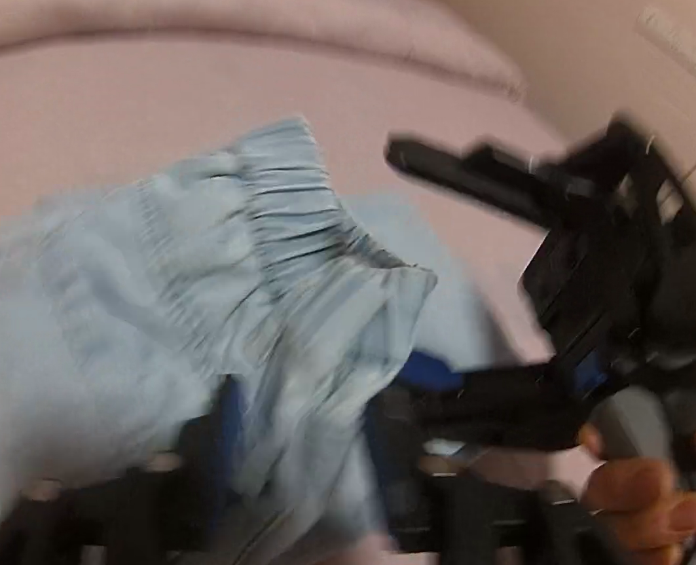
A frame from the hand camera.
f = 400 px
How far away from the viewer does the surface at 54,383 sit?
1. 3.0 in
2. 4.9 in
3. 8.2 in
4. 13.5 in
2.
How far away from the viewer does the surface at 8,158 sit?
1. 3.3 in
2. 7.3 in
2.
How far away from the viewer does the surface at 484,117 sit?
1. 46.0 in
2. 22.0 in
2.
How far away from the viewer does the surface at 598,12 sit?
1. 31.7 in
2. 50.8 in
3. 81.5 in
1.
How far away from the viewer does the surface at 27,16 sit?
1. 30.2 in
2. 9.9 in
3. 52.7 in
4. 17.3 in
2.
How far away from the viewer does the surface at 502,310 sit?
1. 6.7 in
2. 16.9 in
3. 10.7 in
3.
the surface at 162,209 further than 9 in from cam
1. Yes
2. No
2.
Determine the distance from the surface at 27,16 to the surface at 8,158.
1. 25.2 in
2. 9.5 in
3. 41.0 in
4. 15.5 in
2.
